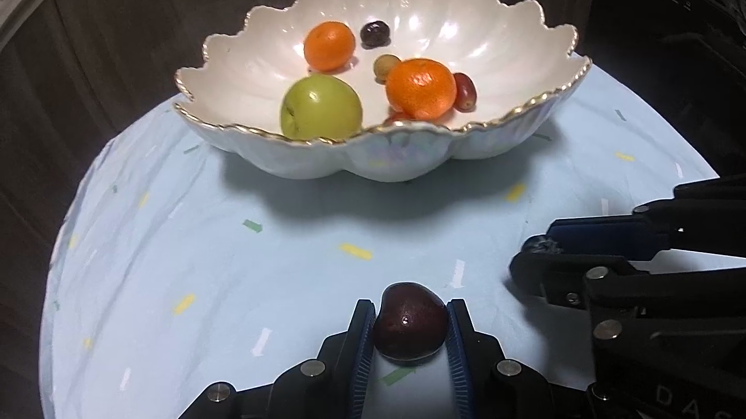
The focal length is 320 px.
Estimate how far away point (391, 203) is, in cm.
17.0
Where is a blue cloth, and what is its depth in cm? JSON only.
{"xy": [259, 260], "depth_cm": 15.1}
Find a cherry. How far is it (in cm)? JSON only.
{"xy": [410, 327], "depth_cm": 10.4}
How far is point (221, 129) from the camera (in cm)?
10.7
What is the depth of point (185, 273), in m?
0.145
